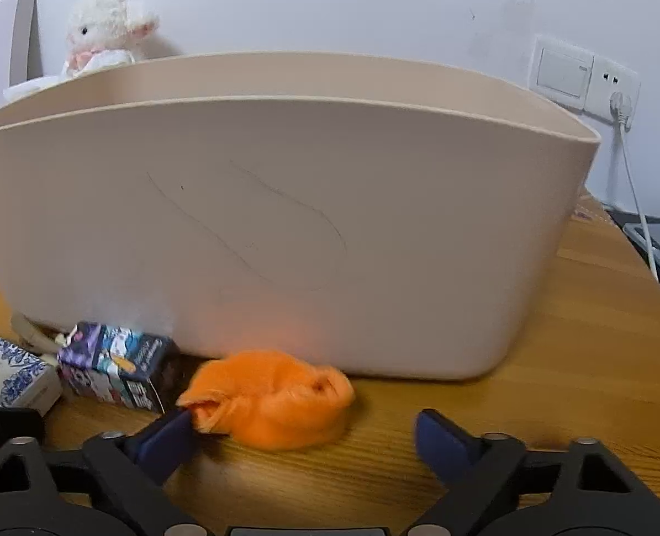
The picture puts the orange sock seen at (272, 398) at a depth of 13.8 cm.
The nearer to the camera, of point (214, 44) and point (255, 159), is point (255, 159).
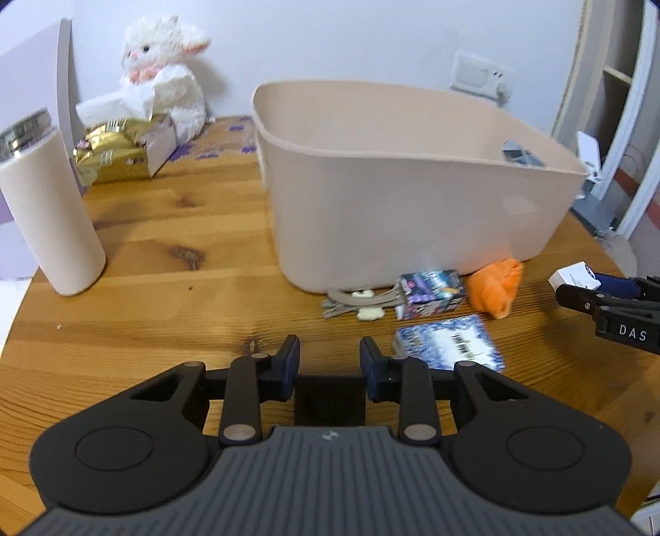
The picture puts the black block seen at (330, 402) at a depth of 11.9 cm.
The nearer to the camera, of the purple-patterned mat seen at (231, 140) and the counter seen at (173, 289), is the counter.
